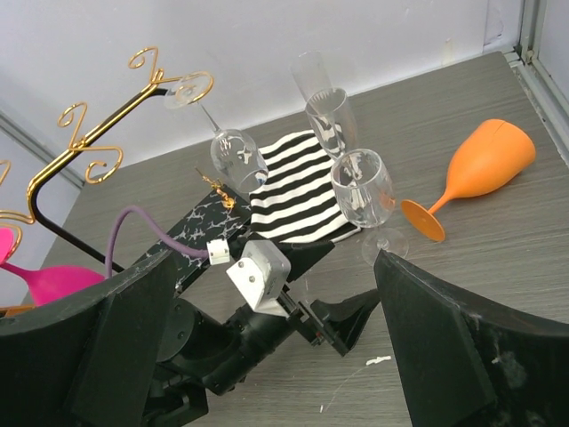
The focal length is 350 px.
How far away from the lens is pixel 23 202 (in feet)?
3.000

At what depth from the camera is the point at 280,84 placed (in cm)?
78.1

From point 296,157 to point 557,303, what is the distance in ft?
1.541

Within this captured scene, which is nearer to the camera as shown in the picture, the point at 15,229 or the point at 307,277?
the point at 15,229

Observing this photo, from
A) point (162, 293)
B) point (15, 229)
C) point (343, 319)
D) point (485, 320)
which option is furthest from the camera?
point (15, 229)

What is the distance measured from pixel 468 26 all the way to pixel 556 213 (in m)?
0.413

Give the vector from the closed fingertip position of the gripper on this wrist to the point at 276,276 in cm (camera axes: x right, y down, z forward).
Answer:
(-0.1, 3.1, 14.4)

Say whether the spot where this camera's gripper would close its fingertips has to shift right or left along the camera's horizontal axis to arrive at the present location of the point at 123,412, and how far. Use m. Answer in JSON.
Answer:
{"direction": "left", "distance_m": 0.044}

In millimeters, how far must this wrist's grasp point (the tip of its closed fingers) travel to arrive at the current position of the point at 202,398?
280

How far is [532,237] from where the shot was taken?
17.32 inches

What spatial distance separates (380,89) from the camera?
729 millimetres

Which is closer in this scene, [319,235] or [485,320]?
[485,320]

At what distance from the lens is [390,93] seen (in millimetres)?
711

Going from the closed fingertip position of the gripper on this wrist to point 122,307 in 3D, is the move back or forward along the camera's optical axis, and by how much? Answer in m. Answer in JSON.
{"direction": "back", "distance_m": 0.050}

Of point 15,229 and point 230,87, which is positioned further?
point 230,87

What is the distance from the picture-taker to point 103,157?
1002 millimetres

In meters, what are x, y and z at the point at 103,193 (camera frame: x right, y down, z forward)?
(-0.487, -0.066, 0.960)

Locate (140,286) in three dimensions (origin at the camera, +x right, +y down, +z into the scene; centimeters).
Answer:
(-4.5, 2.3, 11.3)

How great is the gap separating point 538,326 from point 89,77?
3.095ft

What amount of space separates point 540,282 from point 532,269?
0.017 m

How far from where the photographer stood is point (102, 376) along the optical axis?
0.089 meters

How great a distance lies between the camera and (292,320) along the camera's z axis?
1.108 feet

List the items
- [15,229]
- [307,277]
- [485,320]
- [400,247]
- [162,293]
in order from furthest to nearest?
[307,277] > [400,247] > [15,229] > [162,293] > [485,320]

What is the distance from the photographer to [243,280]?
11.81 inches

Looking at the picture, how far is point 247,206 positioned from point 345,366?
33.6 centimetres

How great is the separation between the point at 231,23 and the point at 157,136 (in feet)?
1.232

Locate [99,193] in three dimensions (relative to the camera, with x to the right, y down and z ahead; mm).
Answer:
(-506, -67, 972)
